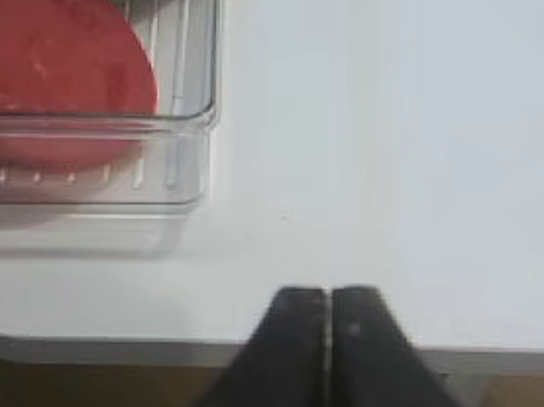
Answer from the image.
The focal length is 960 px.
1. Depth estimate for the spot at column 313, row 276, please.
32.5 cm
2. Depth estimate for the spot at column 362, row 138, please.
34.7 cm
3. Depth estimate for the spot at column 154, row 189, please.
32.6 cm
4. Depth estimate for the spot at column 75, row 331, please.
29.7 cm
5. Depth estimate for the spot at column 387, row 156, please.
34.3 cm
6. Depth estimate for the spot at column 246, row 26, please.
37.7 cm
